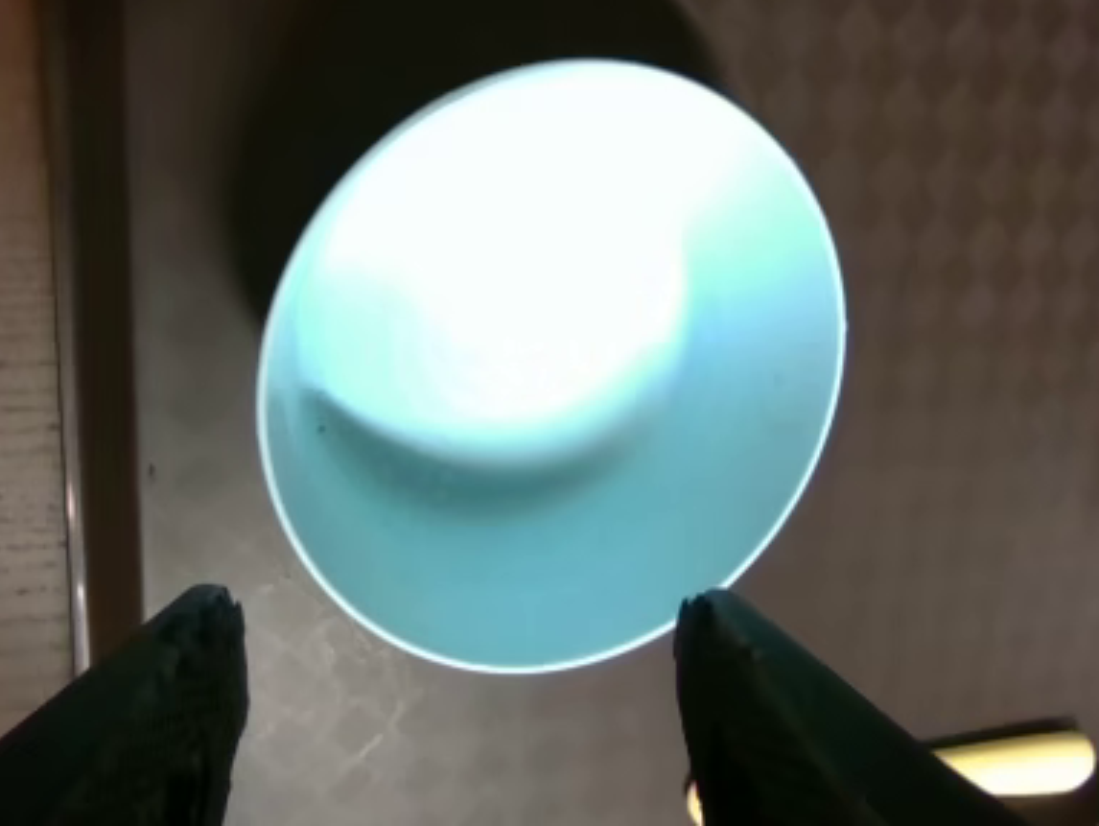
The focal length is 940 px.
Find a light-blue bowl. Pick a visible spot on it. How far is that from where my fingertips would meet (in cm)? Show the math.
Where the fingertips would meet: at (449, 640), depth ≈ 9.5 cm
Light-blue bowl: at (513, 536), depth ≈ 21.5 cm
Forward = object depth - fingertip depth = 21.5 - 9.5 = 12.0 cm
Right of the fingertips ≈ 1.3 cm
Down from the fingertips ≈ 1.9 cm
Total distance = sqrt(forward^2 + right^2 + down^2) = sqrt(12.0^2 + 1.3^2 + 1.9^2) = 12.2 cm
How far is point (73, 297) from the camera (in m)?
0.19
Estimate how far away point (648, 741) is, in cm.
26.6
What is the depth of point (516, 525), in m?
0.22
